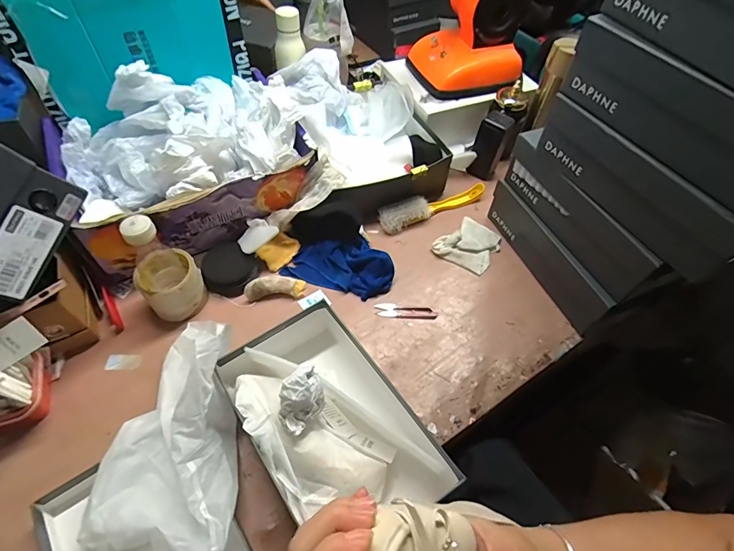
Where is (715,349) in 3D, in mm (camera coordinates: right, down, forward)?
(784, 166, 914)

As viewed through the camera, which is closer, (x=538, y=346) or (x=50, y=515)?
(x=50, y=515)

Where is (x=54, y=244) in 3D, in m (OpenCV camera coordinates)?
(-0.381, -0.038, 0.497)

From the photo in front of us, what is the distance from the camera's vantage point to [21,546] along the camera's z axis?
1.597 ft

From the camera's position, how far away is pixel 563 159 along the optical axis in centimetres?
59.9

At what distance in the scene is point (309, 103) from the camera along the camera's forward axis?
2.332 feet

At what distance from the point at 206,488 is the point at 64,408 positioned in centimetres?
26.3

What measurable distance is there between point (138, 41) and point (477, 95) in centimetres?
63.1

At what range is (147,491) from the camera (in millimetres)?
483

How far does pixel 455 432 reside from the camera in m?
0.573

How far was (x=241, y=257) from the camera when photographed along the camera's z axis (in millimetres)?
692

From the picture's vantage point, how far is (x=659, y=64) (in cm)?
45.1

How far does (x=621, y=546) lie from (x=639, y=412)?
2.774 ft

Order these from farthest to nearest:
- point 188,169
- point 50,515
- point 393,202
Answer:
point 393,202
point 188,169
point 50,515

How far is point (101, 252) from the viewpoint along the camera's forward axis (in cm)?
62.5

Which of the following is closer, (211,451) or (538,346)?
(211,451)

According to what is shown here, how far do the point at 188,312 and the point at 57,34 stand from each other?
1.579 feet

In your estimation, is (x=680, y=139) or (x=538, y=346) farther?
(x=538, y=346)

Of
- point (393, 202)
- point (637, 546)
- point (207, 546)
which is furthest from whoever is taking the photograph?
point (393, 202)

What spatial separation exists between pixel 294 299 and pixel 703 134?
573mm

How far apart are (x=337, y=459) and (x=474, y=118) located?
2.449 feet

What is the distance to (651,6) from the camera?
0.434 metres

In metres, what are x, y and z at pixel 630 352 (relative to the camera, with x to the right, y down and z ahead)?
(0.655, 0.191, 1.012)
